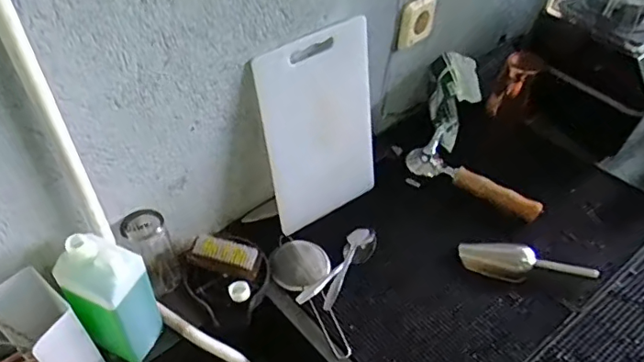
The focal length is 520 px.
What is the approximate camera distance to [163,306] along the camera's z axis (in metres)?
0.700

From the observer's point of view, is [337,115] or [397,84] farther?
[397,84]

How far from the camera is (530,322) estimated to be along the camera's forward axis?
785 millimetres

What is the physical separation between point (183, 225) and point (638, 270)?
69.2 cm

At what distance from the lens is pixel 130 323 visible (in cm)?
61.4

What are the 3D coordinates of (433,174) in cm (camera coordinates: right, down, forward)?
(18.3, -0.9, 91.3)

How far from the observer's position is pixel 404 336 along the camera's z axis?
739 millimetres

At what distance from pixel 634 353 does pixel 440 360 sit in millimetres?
262

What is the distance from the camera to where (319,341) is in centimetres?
71.4

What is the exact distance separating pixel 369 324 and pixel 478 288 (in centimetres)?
18.3

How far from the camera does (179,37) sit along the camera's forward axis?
1.900ft

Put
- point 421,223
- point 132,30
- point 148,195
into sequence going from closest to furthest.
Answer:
1. point 132,30
2. point 148,195
3. point 421,223

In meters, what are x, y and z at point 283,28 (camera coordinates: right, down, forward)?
(-0.052, -0.194, 0.685)

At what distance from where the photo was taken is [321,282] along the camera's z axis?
78.1 cm

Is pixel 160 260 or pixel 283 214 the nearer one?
pixel 160 260

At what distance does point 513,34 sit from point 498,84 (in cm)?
14.1

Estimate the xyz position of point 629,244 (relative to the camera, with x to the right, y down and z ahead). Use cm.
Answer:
(46.9, 10.3, 86.8)

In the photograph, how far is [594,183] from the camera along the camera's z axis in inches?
39.26

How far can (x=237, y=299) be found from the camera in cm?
72.2

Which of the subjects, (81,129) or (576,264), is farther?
(576,264)

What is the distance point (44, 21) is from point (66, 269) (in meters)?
0.266

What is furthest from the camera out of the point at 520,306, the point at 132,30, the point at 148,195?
the point at 520,306

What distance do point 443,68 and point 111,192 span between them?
1.992ft
